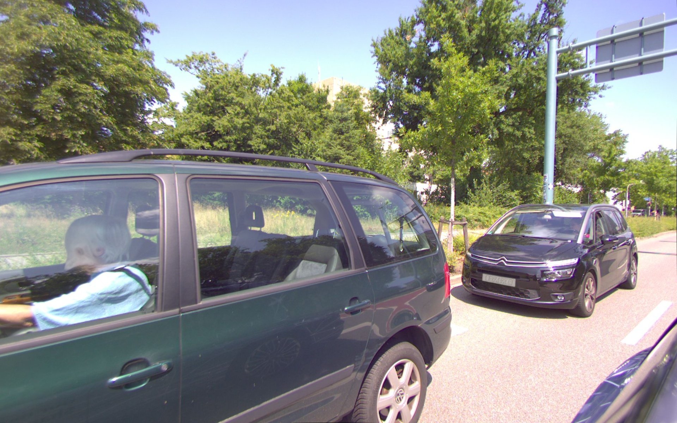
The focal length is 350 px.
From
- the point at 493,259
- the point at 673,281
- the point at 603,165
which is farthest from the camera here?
the point at 603,165

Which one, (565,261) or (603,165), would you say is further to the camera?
(603,165)

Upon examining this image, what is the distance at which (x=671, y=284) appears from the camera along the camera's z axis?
276 inches

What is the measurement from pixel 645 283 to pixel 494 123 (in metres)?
18.5

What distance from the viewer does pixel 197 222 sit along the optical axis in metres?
1.67

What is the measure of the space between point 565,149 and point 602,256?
33239mm

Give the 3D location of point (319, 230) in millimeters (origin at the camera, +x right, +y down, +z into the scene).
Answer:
(-146, 218, 3533)

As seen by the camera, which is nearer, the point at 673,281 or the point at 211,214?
the point at 211,214

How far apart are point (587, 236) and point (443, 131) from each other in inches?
149

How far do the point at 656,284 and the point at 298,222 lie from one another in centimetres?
840

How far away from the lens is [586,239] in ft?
17.3

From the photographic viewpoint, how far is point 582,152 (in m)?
34.7

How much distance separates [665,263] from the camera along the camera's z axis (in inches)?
387

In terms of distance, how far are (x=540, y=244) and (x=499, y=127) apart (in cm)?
2120

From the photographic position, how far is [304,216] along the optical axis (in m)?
2.08

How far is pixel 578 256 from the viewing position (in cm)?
485

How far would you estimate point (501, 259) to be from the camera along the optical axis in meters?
5.17

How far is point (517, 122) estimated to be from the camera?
76.6 ft

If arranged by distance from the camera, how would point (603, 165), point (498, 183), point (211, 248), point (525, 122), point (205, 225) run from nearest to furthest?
point (205, 225), point (211, 248), point (603, 165), point (525, 122), point (498, 183)

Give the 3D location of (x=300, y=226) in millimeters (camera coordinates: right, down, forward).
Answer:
(-201, 111, 2132)

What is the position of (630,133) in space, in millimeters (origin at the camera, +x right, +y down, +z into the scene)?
(29617, -7152, 34894)

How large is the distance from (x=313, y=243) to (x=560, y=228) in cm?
651
